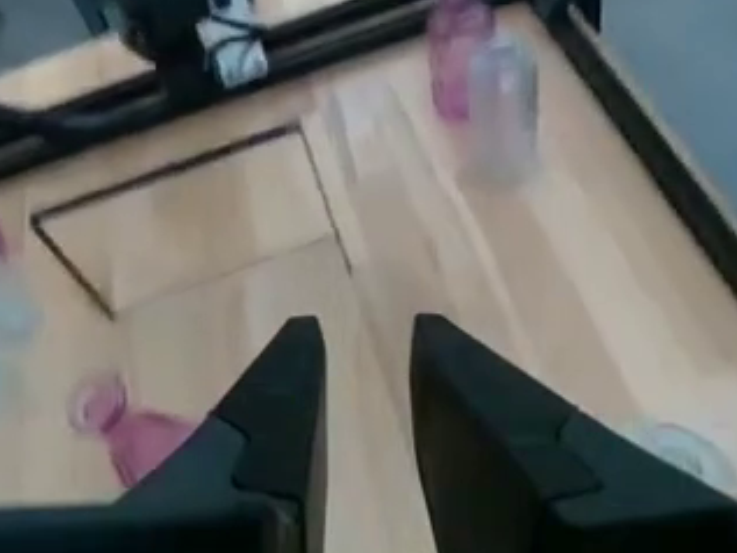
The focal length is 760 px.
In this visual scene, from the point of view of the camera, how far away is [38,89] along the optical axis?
2.817 feet

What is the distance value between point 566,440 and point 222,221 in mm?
656

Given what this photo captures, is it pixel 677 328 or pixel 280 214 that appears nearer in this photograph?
pixel 677 328

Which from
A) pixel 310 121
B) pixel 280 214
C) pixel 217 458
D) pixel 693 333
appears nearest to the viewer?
pixel 217 458

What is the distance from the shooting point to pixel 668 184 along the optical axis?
0.64 m

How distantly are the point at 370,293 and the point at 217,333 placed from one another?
0.432 ft

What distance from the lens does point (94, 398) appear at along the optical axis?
1.350ft

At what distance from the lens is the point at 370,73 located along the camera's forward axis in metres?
0.78

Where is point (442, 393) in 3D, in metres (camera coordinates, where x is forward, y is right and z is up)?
(0.087, 0.008, -0.013)

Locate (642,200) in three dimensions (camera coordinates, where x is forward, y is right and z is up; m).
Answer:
(0.639, 0.221, 0.063)

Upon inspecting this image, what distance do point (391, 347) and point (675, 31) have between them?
1559 mm

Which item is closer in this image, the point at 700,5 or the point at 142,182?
the point at 142,182

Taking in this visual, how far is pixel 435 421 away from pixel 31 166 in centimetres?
80.5

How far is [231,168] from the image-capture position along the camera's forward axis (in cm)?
74.1

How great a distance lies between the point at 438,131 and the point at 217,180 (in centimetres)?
22.0

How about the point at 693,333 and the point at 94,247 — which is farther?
the point at 94,247

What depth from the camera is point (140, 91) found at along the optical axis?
802mm

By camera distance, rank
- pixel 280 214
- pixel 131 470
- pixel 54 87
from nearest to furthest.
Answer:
pixel 131 470
pixel 280 214
pixel 54 87

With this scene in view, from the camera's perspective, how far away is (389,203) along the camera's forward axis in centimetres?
68.4

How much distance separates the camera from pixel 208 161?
2.461ft

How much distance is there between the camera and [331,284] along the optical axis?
599 millimetres

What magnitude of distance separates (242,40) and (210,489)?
2.604 ft

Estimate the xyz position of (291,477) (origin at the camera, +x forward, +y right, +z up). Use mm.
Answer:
(65, -7, -17)
